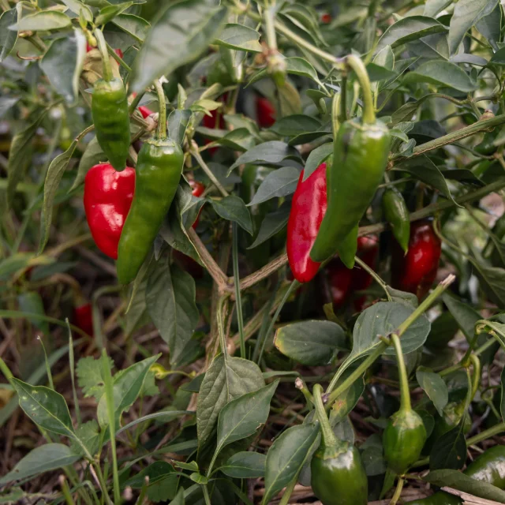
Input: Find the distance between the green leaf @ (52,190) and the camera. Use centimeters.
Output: 66.2 centimeters
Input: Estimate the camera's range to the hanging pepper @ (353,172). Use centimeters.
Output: 51.7 centimeters
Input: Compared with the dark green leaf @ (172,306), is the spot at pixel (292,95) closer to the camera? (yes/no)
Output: No
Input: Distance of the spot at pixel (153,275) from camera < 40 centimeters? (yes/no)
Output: No
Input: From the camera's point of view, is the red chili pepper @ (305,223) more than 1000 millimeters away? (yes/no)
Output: No
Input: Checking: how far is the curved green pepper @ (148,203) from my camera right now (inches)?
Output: 24.7 inches
